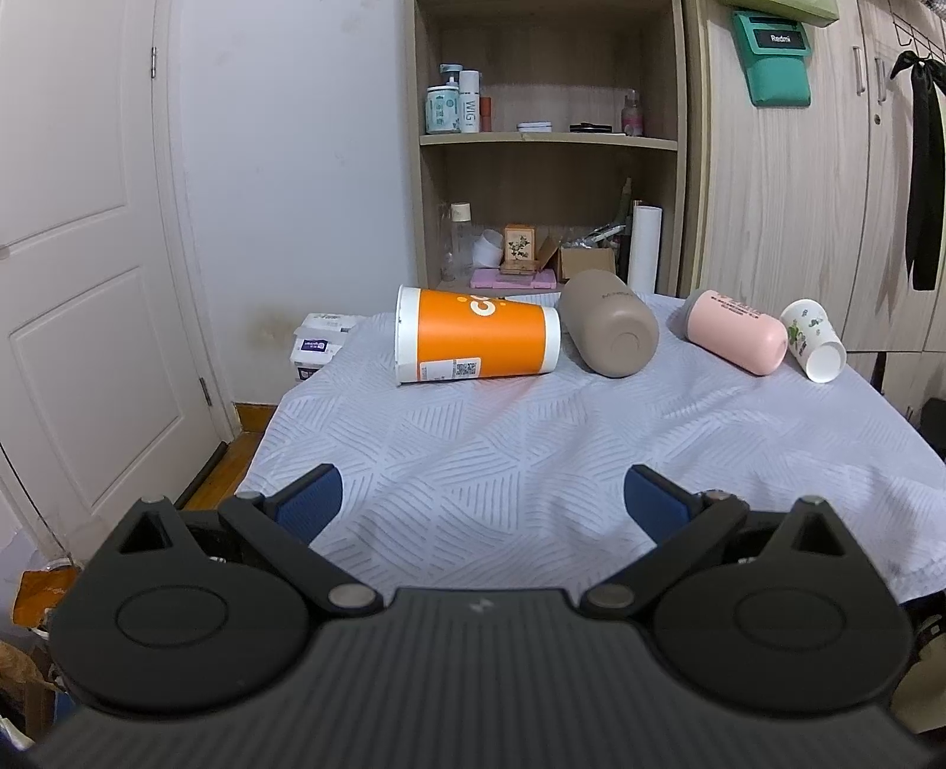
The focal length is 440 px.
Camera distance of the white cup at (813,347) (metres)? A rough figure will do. It's roughly 0.35 metres from the lens.
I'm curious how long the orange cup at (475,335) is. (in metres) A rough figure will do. About 0.14 metres.
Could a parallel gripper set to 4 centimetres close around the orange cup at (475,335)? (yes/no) No.
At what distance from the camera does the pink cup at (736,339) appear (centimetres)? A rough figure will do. Approximately 38 centimetres.
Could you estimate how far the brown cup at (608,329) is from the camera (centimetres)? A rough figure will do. Approximately 35 centimetres.
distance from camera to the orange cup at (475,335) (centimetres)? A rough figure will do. Its depth is about 35 centimetres.
